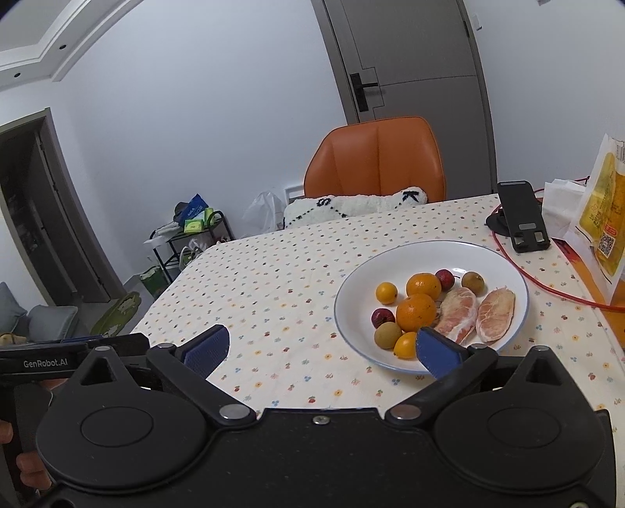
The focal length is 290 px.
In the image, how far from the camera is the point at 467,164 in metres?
1.591

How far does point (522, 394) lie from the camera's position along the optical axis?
5.4cm

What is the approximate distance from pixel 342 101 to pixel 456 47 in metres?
0.778

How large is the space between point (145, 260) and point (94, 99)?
156.8 centimetres

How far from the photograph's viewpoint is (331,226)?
58.9 centimetres

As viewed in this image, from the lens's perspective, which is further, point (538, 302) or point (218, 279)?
point (218, 279)

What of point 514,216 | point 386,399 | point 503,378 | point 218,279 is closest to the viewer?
point 503,378

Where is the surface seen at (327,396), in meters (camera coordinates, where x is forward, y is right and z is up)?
(0.252, 0.005, -0.129)

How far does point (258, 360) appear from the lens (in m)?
0.316

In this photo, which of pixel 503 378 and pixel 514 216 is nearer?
pixel 503 378

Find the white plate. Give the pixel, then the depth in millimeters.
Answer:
(488, 254), 305 millimeters

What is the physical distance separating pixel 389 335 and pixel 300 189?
166.9 cm

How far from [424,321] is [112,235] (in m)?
2.948

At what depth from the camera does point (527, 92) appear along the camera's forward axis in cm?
88.8

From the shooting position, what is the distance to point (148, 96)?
1.599 m

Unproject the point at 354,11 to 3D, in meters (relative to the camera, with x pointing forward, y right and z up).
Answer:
(1.210, 0.187, 1.410)

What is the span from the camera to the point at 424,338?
0.115m

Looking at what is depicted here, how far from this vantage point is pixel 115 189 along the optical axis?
2.032m
